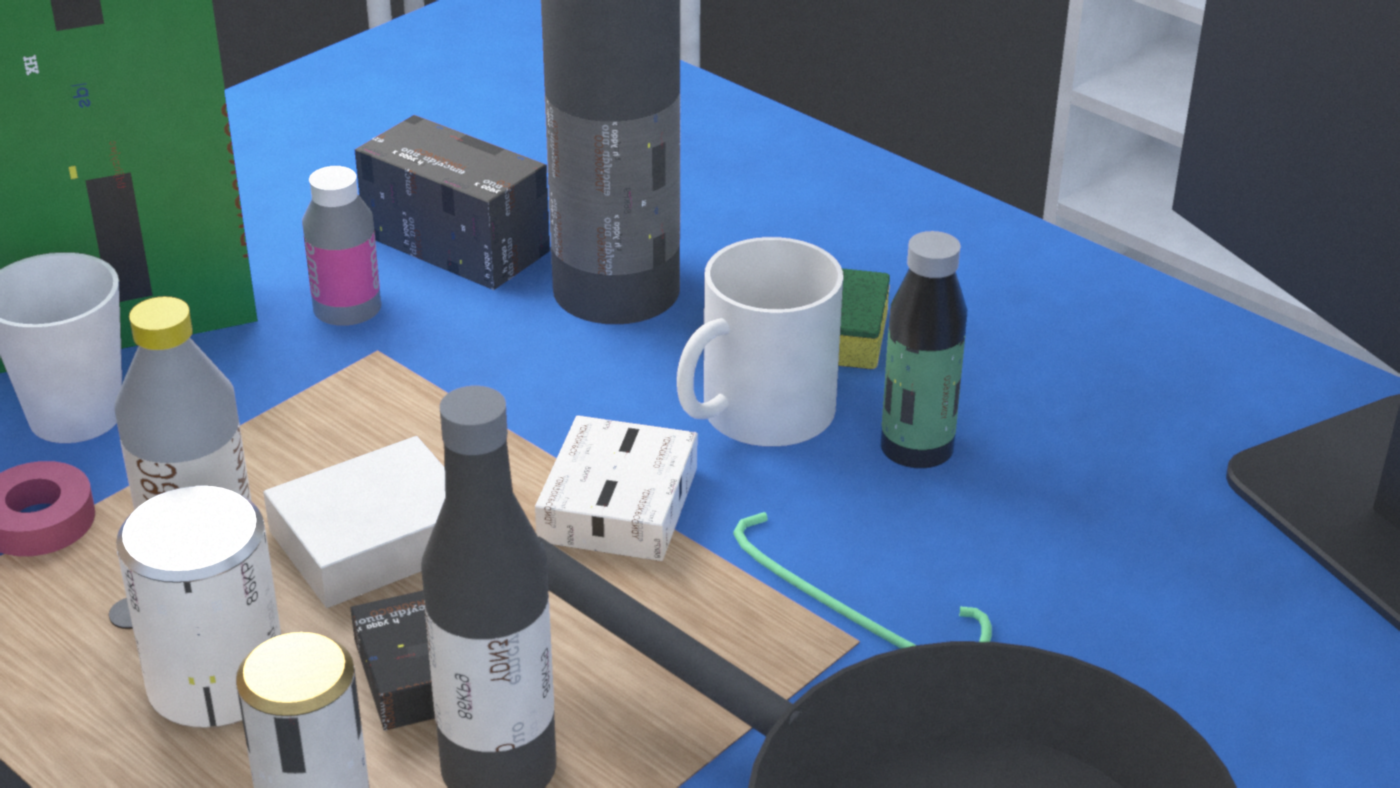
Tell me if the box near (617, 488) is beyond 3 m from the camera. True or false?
False
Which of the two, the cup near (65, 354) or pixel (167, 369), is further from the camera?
cup near (65, 354)
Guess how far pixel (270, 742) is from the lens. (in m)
0.93
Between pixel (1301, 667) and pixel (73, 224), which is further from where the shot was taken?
pixel (73, 224)
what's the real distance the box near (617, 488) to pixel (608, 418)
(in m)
0.11
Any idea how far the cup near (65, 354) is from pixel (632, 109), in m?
0.38
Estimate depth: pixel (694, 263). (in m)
1.47
